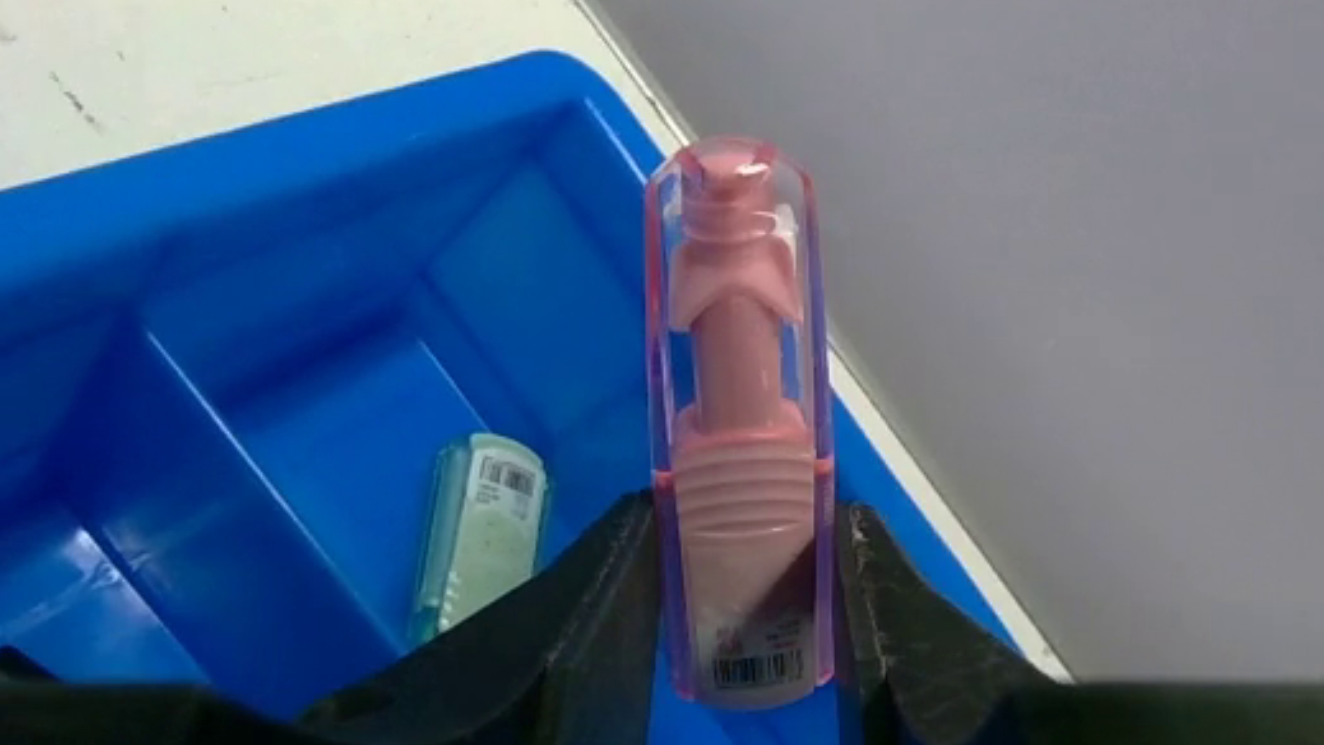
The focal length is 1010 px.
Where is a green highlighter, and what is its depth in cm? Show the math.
Pixel: (488, 511)
Endpoints: (430, 535), (536, 552)
Size in the image = sqrt((536 - 430)^2 + (552 - 535)^2) = 107 px
Actual size ≈ 2.2 cm
Depth = focal length * actual size / size in the image = 1010 * 2.2 / 107 = 20.8 cm
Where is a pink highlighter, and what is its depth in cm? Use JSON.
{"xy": [733, 256], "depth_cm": 12.6}
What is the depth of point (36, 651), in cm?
15.9
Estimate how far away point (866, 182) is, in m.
0.384
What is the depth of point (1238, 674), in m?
0.413
